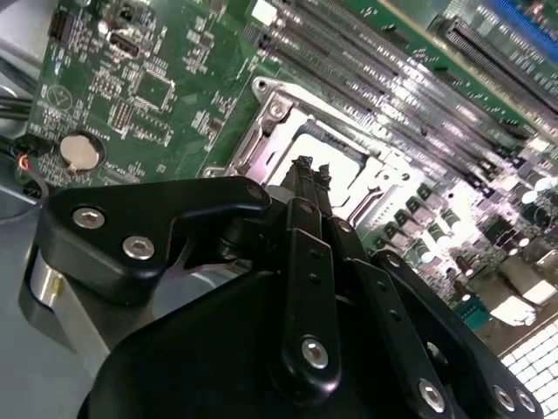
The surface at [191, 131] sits 18.2 cm from the camera.
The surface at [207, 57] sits 16.5 cm from the camera.
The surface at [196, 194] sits 9.8 cm from the camera.
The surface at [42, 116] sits 17.8 cm from the camera.
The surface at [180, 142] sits 18.5 cm from the camera.
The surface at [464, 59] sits 16.1 cm from the camera.
